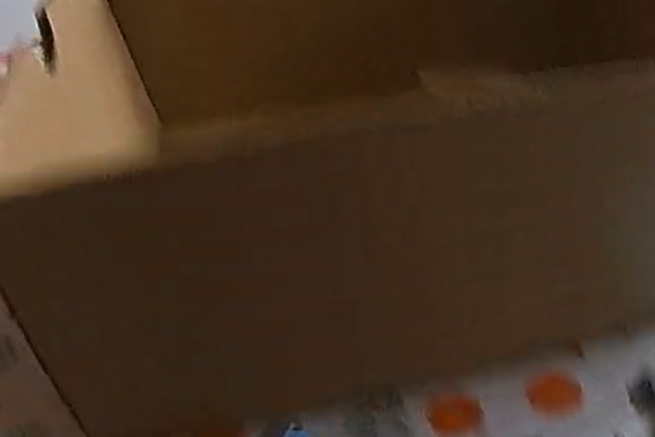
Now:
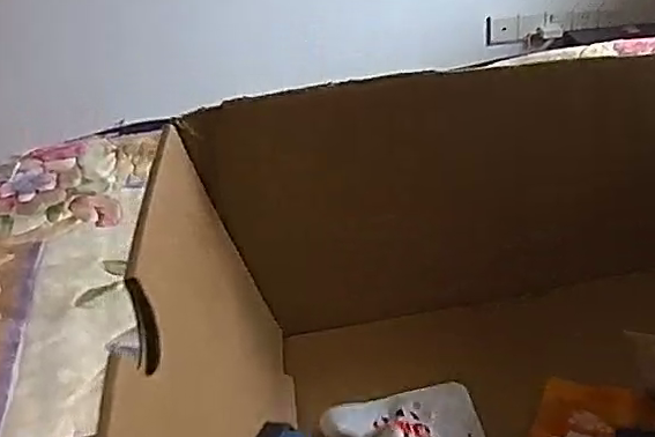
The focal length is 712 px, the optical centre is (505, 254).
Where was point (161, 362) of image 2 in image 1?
[56, 68]
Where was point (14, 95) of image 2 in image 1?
out of view
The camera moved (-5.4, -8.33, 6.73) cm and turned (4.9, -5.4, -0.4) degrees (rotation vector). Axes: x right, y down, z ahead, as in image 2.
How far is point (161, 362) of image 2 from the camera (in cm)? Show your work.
Same point in image 1: (56, 68)
Lens distortion: too large to triangulate
Depth by eye ≈ 18.1 cm
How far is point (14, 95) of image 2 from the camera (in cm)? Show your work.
Same point in image 1: out of view, so can't triangulate
Depth by eye ≈ 158.8 cm
